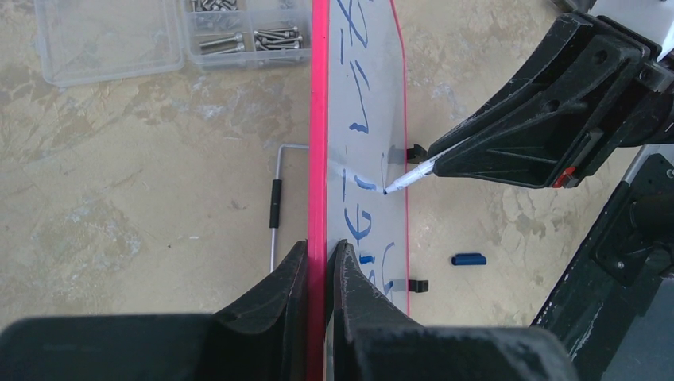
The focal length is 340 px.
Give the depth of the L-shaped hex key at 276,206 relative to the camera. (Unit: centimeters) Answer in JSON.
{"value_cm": 37.1}
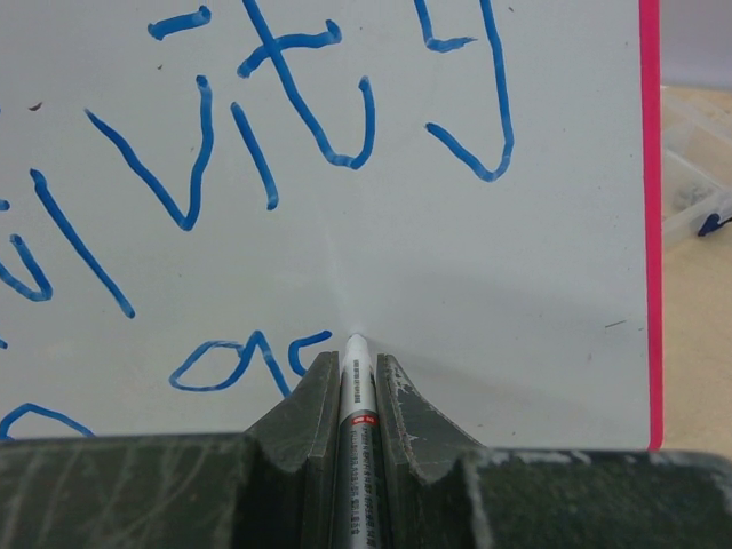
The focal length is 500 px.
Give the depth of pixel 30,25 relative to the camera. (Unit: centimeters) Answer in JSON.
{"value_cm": 12.6}
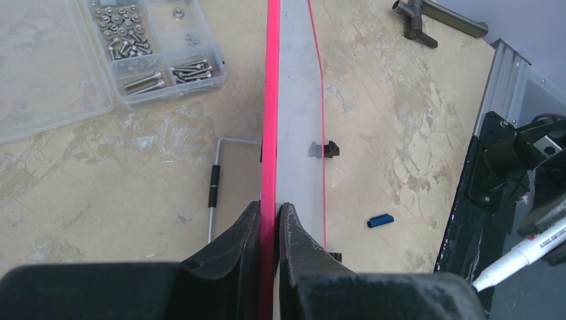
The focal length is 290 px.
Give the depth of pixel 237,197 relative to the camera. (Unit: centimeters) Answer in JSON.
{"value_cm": 37.6}
